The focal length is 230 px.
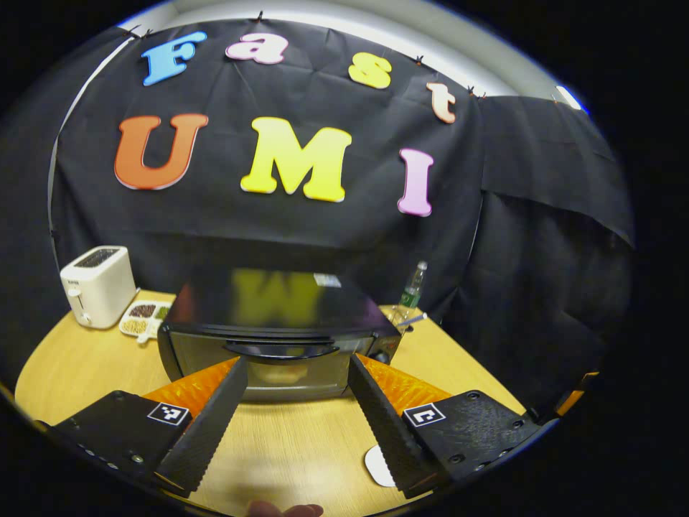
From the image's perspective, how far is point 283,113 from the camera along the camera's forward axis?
56.0cm

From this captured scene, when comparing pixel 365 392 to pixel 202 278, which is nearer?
pixel 365 392

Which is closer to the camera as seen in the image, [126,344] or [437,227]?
[126,344]

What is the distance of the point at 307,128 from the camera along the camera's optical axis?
609 millimetres

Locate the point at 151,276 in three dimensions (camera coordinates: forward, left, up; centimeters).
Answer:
(50.7, 57.5, -6.0)

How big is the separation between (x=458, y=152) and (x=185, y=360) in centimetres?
111.4

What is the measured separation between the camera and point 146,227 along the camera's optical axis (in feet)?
1.54

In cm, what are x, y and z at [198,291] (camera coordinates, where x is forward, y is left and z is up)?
(27.4, 20.5, -5.4)

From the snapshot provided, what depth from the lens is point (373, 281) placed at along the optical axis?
0.86 m

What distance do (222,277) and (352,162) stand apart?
1.928 feet

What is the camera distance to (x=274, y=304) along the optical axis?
0.972 feet

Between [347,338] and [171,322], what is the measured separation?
0.691 ft

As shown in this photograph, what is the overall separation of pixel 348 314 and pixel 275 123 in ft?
2.11

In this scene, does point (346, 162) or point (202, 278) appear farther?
point (346, 162)

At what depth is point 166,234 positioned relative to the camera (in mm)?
507

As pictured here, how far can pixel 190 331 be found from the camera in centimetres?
19.5

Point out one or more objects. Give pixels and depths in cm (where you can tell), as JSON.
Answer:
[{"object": "oven", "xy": [276, 337], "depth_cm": 23.1}, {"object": "toaster", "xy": [98, 286]}]

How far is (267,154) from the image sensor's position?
584mm
